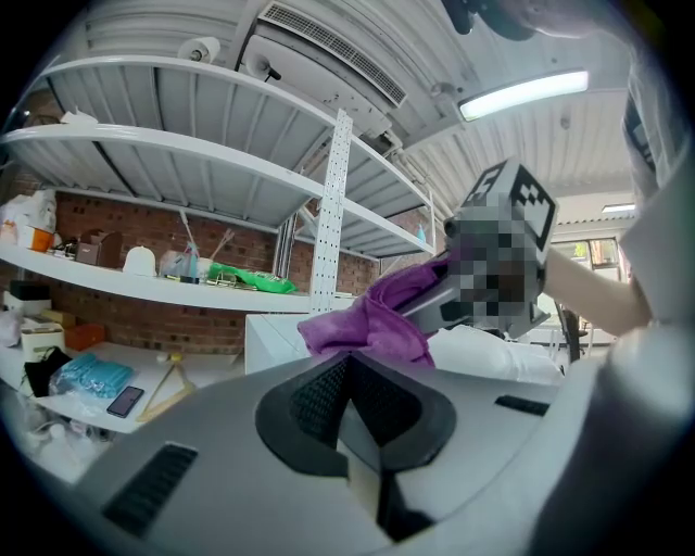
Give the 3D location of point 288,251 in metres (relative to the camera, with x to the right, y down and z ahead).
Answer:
(-0.400, -0.153, 1.070)

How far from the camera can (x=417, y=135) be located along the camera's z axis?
1.457m

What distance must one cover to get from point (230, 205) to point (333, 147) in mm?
617

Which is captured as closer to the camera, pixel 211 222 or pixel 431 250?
pixel 211 222

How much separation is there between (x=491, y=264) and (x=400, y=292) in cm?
7.8

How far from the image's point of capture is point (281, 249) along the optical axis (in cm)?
103.5

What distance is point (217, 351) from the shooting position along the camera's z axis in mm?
829

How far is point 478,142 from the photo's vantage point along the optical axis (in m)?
1.356

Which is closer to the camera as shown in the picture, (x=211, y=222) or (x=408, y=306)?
(x=408, y=306)

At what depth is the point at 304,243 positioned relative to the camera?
1.239 m

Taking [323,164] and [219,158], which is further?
[323,164]

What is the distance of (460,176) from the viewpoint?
202.7 centimetres

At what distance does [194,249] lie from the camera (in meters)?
0.642

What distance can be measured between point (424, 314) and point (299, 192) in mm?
667

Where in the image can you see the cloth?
[374,323]

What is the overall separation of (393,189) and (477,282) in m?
1.272

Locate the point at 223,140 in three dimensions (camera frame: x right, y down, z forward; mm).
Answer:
(-745, -802, 675)

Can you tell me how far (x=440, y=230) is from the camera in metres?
3.201
